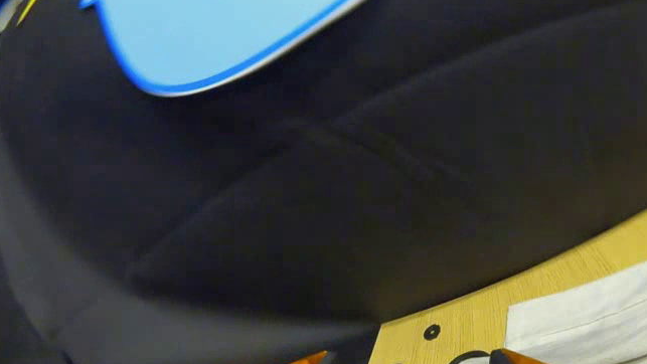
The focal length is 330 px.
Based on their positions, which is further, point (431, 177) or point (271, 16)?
point (431, 177)

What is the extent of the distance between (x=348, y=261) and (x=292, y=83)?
202mm

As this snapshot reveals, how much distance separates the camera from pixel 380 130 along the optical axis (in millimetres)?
234

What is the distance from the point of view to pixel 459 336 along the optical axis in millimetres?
287

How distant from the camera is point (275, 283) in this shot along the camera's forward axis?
13.91 inches

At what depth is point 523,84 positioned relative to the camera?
18.8 cm

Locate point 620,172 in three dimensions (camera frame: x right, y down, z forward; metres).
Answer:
(0.262, -0.018, 0.199)

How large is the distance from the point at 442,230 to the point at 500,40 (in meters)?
0.193

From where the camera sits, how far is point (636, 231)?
0.220 m

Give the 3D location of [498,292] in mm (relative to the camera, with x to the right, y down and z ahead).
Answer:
(197, 145, 310)

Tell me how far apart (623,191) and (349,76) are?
0.923 feet

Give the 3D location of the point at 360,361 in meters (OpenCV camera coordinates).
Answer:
(0.035, 0.268, 0.365)

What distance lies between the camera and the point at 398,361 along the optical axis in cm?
31.0

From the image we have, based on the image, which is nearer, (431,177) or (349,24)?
(349,24)

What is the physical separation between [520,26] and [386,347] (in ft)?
1.339

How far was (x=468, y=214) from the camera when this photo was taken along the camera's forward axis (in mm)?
261

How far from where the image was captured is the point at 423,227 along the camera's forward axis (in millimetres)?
279

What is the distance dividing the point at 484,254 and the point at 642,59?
265 millimetres

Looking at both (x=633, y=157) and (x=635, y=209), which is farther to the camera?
(x=635, y=209)

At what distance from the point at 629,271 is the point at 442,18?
0.303m

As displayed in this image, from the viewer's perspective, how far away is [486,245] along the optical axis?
28.0cm
